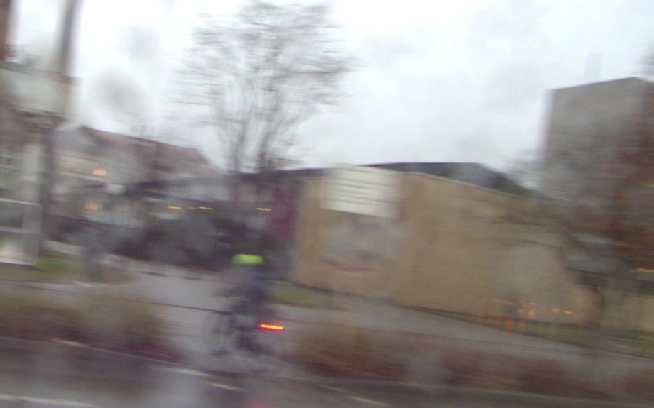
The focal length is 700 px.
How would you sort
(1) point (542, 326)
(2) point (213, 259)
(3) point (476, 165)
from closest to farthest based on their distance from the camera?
(1) point (542, 326), (2) point (213, 259), (3) point (476, 165)

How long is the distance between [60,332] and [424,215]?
80.0 ft

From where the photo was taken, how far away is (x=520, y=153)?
25.0 m

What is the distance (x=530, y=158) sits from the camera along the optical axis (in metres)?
25.0

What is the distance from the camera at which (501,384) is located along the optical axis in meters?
12.9

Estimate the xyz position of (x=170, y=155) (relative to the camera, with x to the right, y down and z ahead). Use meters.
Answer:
(-11.52, -3.53, 51.12)

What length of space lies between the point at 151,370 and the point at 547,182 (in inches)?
655

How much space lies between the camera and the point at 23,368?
30.6 ft

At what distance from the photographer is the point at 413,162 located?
52866mm

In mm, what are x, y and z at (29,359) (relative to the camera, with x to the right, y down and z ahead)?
(-4122, 2075, 9102)

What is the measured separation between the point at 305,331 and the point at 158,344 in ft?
9.64

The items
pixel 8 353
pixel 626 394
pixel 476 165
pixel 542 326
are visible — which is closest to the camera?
pixel 8 353

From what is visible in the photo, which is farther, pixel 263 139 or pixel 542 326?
pixel 263 139

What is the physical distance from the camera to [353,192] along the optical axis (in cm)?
1184

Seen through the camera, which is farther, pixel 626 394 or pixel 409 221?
pixel 409 221

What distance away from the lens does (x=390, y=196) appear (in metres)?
12.1

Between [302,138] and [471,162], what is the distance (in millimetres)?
15325

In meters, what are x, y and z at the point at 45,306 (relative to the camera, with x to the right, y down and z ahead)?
(-4.23, 1.47, 9.99)

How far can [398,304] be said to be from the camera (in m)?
32.0

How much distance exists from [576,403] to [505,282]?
78.4 ft

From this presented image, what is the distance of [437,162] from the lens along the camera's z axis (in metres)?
54.4

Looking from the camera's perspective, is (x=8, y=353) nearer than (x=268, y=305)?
Yes

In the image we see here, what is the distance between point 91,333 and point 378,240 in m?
24.8
